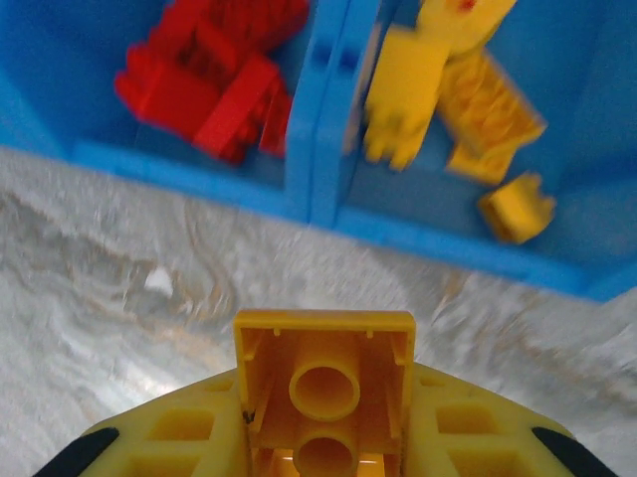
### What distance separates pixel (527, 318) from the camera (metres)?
0.248 metres

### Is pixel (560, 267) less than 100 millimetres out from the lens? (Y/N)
N

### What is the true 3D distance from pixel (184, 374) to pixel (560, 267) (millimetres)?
242 millimetres

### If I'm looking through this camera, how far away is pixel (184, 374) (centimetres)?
27.0 centimetres

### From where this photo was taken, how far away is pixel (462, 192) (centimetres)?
24.8 centimetres

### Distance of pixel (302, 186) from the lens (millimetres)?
174 millimetres

